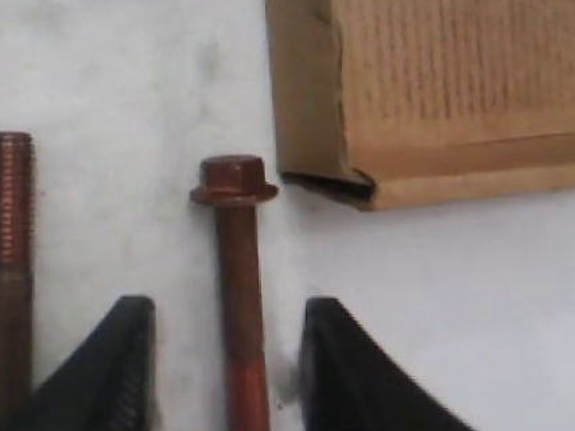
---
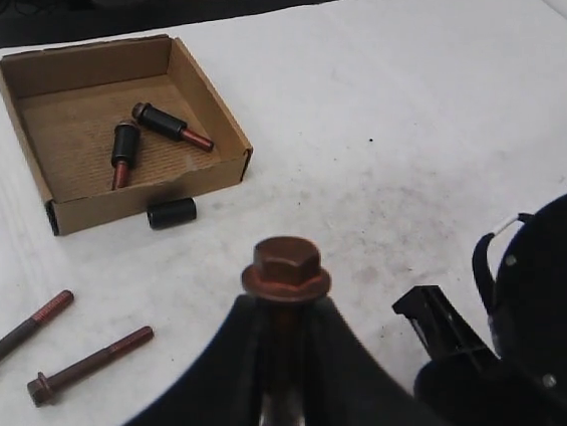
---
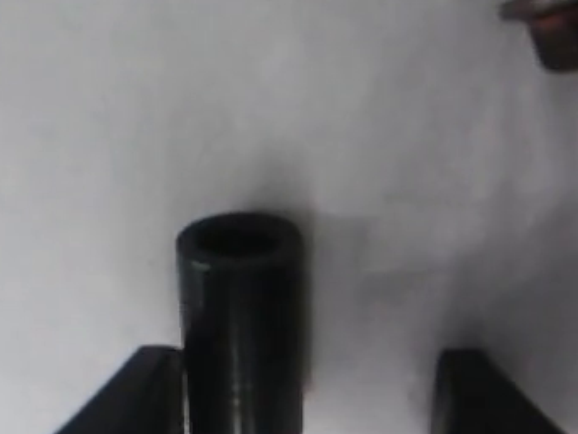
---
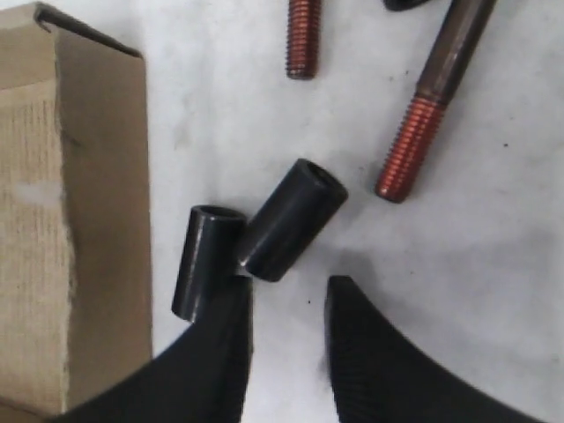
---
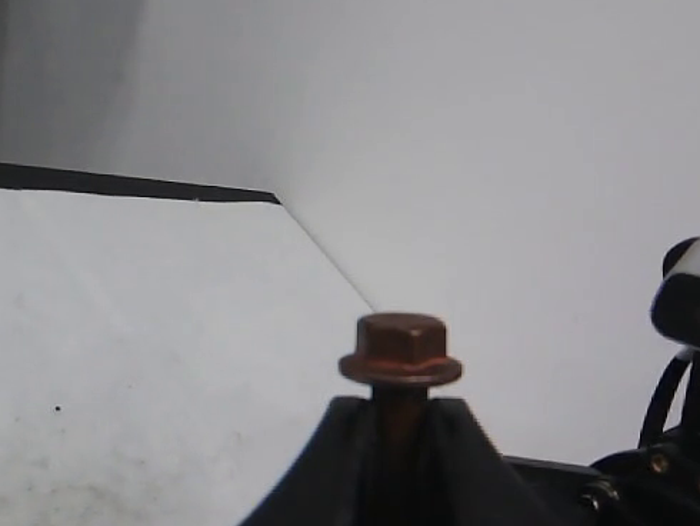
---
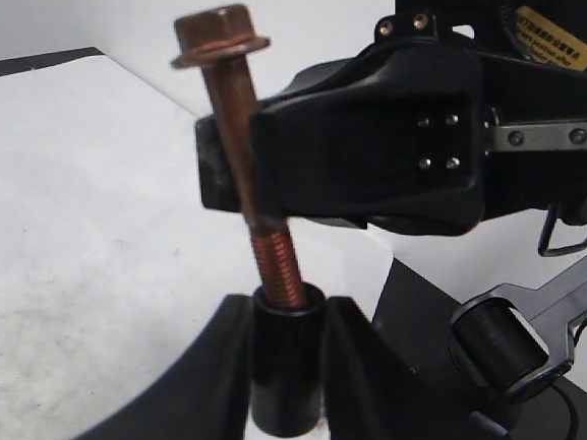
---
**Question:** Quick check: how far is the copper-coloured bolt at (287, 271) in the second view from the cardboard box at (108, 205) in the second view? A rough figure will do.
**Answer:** 27cm

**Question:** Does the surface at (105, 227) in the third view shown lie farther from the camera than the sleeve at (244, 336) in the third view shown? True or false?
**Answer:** true

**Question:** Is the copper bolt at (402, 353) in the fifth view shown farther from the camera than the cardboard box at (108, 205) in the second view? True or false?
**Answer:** false

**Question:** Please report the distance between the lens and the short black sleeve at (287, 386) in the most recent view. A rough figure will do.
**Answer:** 11cm

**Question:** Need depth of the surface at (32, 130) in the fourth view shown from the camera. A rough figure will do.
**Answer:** 18cm

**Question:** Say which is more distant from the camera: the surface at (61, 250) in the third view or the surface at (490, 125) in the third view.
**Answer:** the surface at (61, 250) in the third view

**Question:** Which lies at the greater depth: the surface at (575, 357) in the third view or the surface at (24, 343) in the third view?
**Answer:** the surface at (24, 343) in the third view

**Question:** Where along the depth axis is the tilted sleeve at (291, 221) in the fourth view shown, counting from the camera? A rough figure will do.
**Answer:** 12cm

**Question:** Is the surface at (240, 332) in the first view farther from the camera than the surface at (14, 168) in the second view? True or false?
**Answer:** false

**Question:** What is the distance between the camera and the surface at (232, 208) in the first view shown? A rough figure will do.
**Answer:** 15cm

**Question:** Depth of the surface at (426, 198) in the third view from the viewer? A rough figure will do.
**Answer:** 11cm

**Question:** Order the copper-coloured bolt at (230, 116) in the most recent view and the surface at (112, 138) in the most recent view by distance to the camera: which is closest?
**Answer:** the copper-coloured bolt at (230, 116) in the most recent view

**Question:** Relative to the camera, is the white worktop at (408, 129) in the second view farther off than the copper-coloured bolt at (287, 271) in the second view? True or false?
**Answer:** true

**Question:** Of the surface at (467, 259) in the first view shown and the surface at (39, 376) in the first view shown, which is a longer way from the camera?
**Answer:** the surface at (467, 259) in the first view shown

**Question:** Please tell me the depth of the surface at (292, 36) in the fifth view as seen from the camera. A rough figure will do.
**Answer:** 89cm

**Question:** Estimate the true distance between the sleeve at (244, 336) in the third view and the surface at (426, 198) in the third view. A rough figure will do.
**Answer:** 3cm

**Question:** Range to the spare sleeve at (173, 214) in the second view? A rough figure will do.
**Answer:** 37cm

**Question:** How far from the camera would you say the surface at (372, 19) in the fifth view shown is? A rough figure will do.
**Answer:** 83cm

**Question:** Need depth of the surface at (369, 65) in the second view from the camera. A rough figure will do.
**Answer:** 56cm

